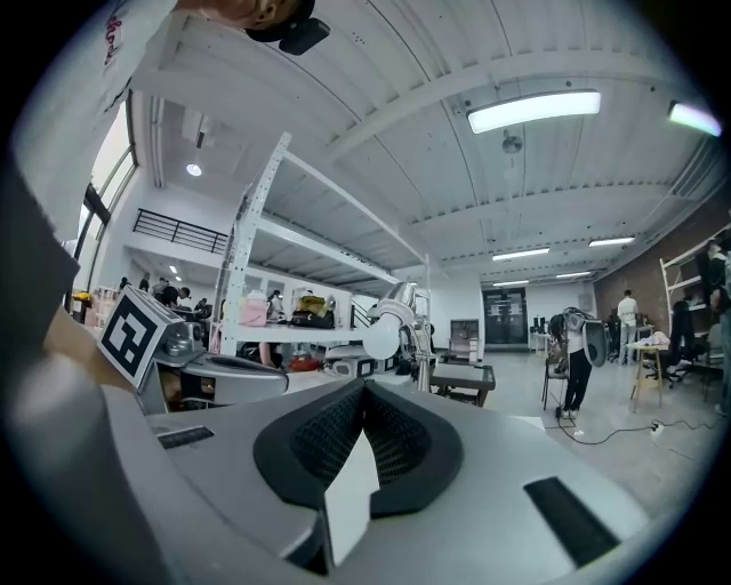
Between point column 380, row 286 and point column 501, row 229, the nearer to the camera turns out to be point column 380, row 286.
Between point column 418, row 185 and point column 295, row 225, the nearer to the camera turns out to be point column 295, row 225.
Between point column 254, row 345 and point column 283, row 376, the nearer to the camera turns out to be point column 283, row 376.
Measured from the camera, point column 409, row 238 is 3.13 m away.
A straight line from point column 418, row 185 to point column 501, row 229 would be 2.02 m long.
